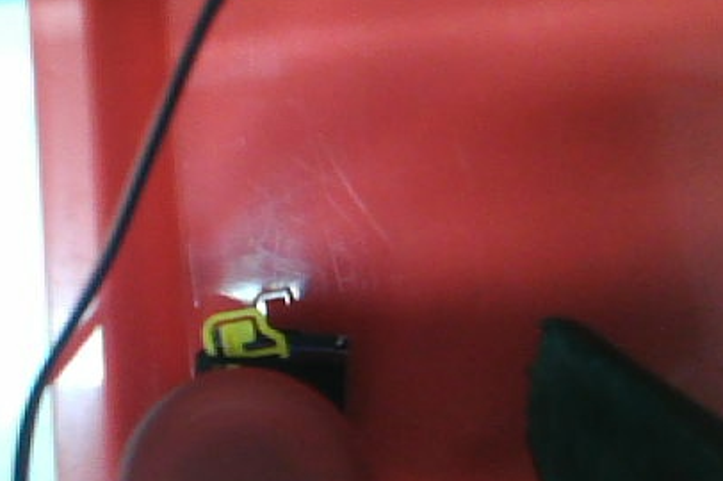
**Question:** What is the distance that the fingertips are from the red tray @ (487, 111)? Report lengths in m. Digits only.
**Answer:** 0.109

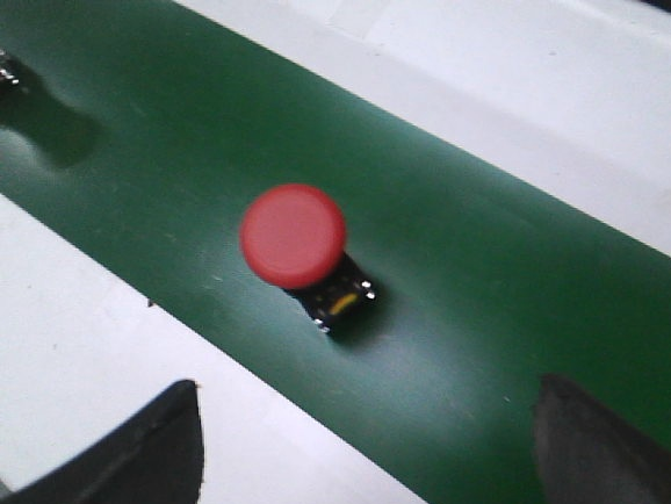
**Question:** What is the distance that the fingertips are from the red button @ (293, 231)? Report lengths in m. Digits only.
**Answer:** 0.100

